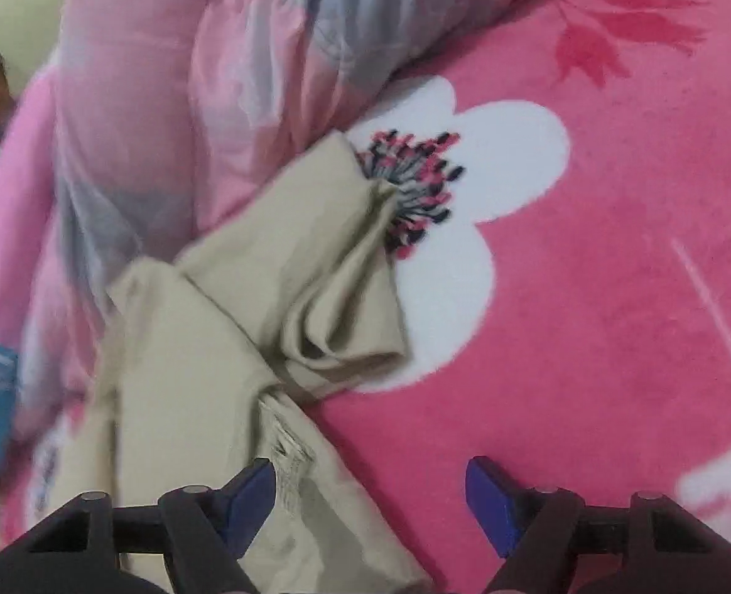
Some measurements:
farther item, the point at (537,381) vs the point at (566,85): the point at (566,85)
true distance the point at (50,181) to the point at (460,333): 517 millimeters
the point at (460,333) observed depth: 181 millimeters
closer one (the point at (221,50), the point at (210,393)): the point at (210,393)
